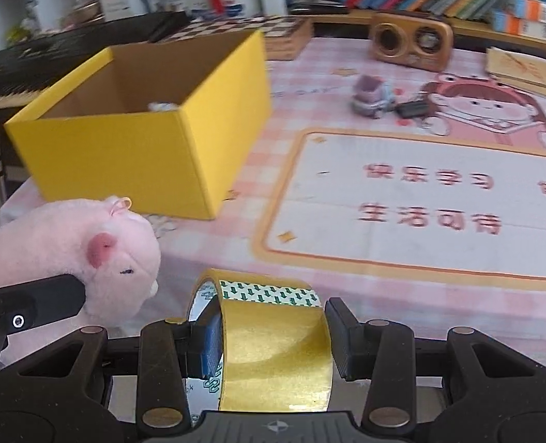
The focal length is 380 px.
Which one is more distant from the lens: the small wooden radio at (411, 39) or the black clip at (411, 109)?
the small wooden radio
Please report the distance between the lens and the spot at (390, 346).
82 mm
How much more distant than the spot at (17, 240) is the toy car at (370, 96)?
302 mm
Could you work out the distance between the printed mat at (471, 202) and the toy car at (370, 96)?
188 mm
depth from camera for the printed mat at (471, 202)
343 mm
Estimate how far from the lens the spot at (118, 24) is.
831 mm
